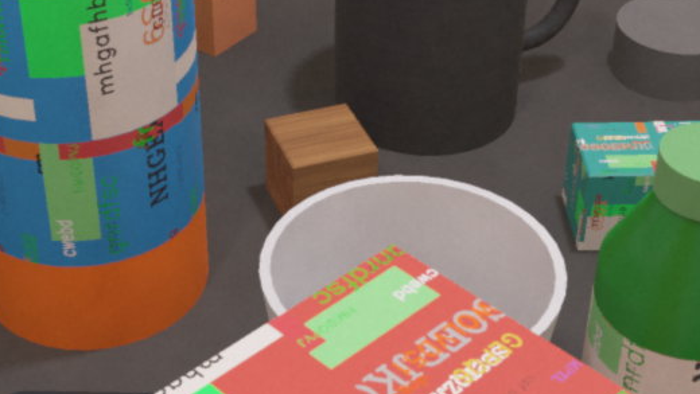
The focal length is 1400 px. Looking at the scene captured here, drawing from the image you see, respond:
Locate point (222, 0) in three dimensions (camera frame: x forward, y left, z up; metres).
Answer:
(0.670, 0.061, 0.094)

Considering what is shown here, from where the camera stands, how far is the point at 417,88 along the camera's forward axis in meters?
0.598

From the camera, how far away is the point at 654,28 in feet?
2.161

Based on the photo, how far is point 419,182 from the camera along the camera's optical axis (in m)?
0.440

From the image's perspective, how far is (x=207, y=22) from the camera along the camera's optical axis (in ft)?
2.207

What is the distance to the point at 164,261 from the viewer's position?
50.8 cm

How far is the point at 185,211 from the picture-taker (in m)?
0.507

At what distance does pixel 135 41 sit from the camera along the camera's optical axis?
44.8 cm

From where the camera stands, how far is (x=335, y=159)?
1.820 feet

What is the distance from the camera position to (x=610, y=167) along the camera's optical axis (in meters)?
0.548
